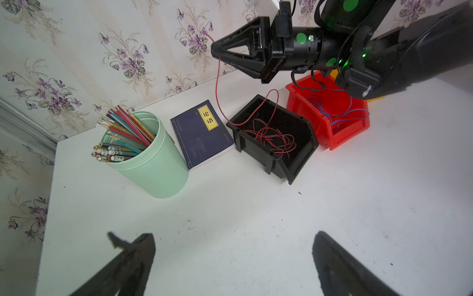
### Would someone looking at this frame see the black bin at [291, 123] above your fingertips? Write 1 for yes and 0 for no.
1

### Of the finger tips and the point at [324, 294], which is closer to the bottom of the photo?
the point at [324, 294]

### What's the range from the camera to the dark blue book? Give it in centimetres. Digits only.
44.8

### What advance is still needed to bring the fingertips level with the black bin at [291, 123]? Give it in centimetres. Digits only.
30.6

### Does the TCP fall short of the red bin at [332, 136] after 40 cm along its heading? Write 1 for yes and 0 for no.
0

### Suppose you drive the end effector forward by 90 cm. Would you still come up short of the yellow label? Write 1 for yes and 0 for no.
0

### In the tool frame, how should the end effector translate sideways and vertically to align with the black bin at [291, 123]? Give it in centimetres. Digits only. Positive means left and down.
-13.6, 4.4

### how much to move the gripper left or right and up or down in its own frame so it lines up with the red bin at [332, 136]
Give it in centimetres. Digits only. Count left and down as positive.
-21.8, 5.9

